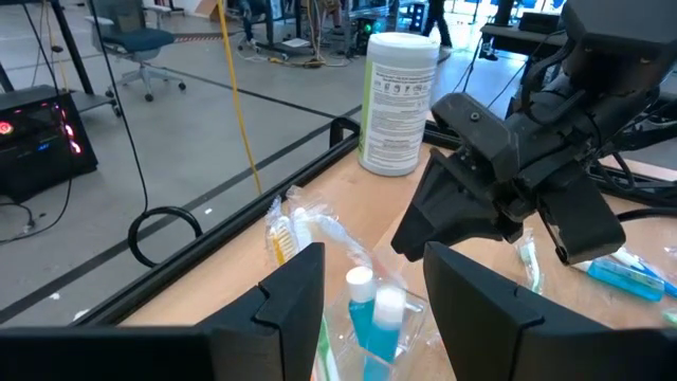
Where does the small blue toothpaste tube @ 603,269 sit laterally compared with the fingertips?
Right by 303 millimetres.
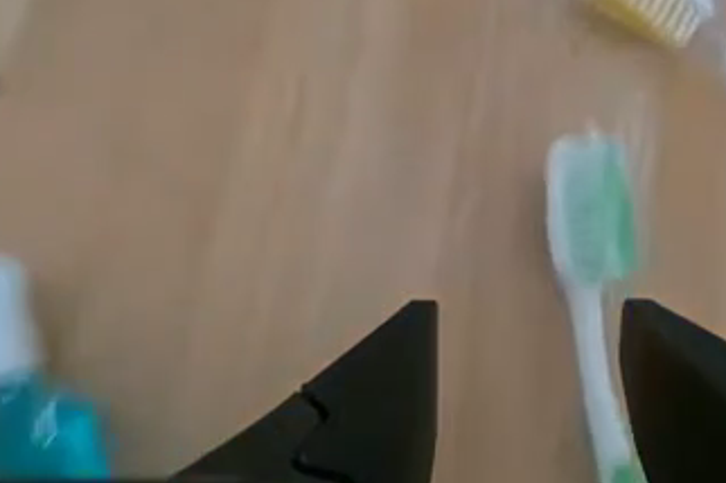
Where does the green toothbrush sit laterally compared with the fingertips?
Right by 19 millimetres.
